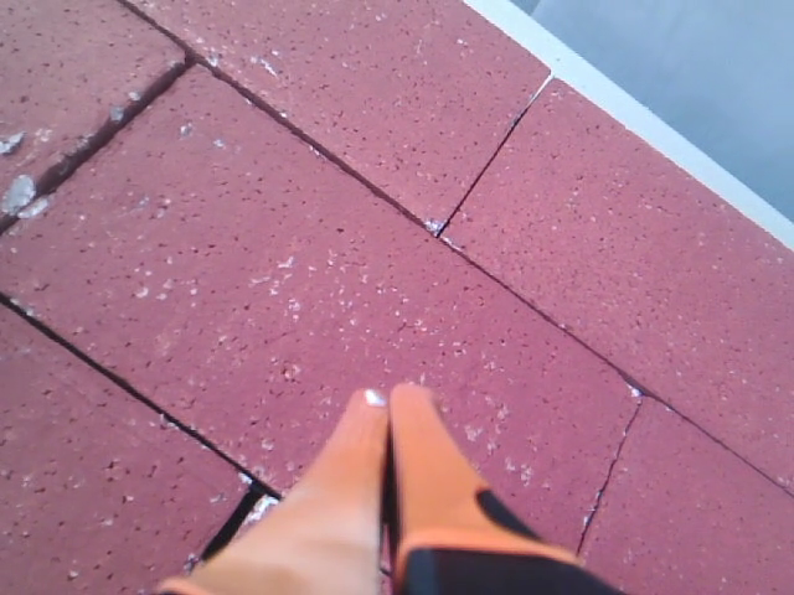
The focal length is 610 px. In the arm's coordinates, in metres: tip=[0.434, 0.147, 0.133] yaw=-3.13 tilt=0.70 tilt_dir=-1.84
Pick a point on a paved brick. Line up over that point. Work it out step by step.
Paved brick: at (207, 257)
Spot straight below the gripper: (319, 447)
Offset right in the picture ≈ -0.045 m
Offset up in the picture ≈ 0.068 m
Picture right, in the arm's axes = (cos(yaw), sin(yaw)) = (cos(-3.13), sin(-3.13)) = (-1.000, -0.012)
Picture up, in the arm's axes = (-sin(yaw), cos(yaw)) = (0.012, -1.000)
Move = offset right · picture right + offset up · picture up = -0.045 · (-1.000, -0.012) + 0.068 · (0.012, -1.000) = (0.046, -0.067) m
Goal = tip + move = (0.434, 0.147) + (0.046, -0.067) = (0.480, 0.080) m
Length of the move = √(0.046² + (-0.067)²) = 0.081 m
Lined up before the move (within 0.02 m)? 0.081 ≥ 0.02, so no
